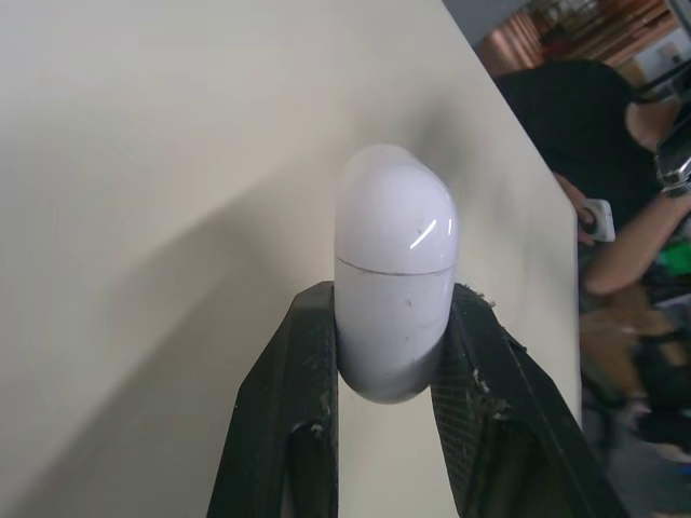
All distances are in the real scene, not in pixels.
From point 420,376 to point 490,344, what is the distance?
14 millimetres

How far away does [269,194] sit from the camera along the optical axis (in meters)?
0.141

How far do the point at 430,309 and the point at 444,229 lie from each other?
0.042 ft

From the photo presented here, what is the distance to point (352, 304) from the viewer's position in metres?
0.070

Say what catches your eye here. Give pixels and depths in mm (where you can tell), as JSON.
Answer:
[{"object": "case", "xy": [393, 270], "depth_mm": 64}, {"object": "person", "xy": [606, 162]}]

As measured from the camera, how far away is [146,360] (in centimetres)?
9.0

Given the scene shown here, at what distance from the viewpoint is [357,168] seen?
7.4 cm

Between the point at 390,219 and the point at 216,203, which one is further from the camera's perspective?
the point at 216,203

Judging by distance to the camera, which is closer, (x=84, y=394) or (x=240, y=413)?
(x=240, y=413)

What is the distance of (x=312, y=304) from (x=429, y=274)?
0.022m

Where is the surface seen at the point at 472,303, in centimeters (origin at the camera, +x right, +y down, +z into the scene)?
(2.2, 0.8, 7.3)

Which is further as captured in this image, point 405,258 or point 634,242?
point 634,242

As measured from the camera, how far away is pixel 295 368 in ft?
0.209

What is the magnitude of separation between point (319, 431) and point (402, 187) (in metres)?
0.038

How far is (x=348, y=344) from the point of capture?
73 millimetres

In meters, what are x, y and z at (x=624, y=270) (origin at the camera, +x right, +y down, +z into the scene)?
(0.613, 0.025, 0.926)

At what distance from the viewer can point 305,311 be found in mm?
74

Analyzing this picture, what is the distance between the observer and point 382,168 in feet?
0.232
